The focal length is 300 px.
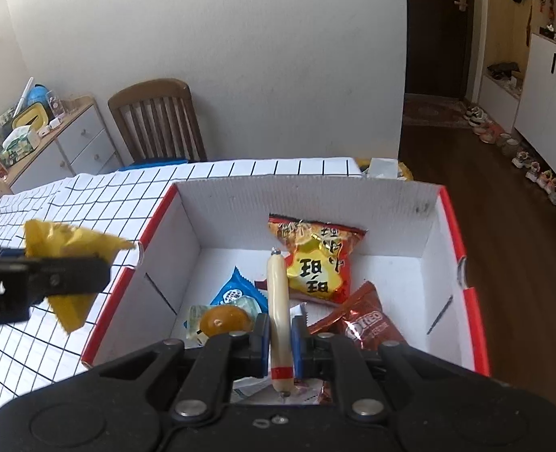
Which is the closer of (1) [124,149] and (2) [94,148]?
(2) [94,148]

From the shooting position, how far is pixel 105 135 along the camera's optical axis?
119.3 centimetres

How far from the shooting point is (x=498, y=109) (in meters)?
1.871

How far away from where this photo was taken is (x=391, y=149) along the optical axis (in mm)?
1209

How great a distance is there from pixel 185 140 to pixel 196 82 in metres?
0.239

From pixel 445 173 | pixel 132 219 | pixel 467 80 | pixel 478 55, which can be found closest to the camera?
pixel 132 219

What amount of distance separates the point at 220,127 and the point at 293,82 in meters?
0.359

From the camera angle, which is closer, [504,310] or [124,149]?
[504,310]

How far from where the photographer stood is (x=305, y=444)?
4.3 cm

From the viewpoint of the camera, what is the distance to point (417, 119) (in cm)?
211.3

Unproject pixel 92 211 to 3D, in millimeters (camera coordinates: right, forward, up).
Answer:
(-351, 494, 34)

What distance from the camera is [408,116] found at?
7.065 ft

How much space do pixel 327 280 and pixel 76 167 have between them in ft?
3.873

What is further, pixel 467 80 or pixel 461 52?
pixel 467 80

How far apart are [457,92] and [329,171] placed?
2777 mm

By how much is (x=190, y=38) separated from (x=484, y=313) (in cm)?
157.3

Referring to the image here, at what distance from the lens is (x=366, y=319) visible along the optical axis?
200mm

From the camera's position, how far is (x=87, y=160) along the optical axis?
108.2 centimetres

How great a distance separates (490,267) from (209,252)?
4.313ft

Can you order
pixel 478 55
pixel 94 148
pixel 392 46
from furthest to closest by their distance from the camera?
1. pixel 478 55
2. pixel 94 148
3. pixel 392 46

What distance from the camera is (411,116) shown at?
215.8 centimetres

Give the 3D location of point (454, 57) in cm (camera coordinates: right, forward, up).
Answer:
(159.6, 208.9, 158.8)

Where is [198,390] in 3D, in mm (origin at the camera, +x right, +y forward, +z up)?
(-18, 59, -37)
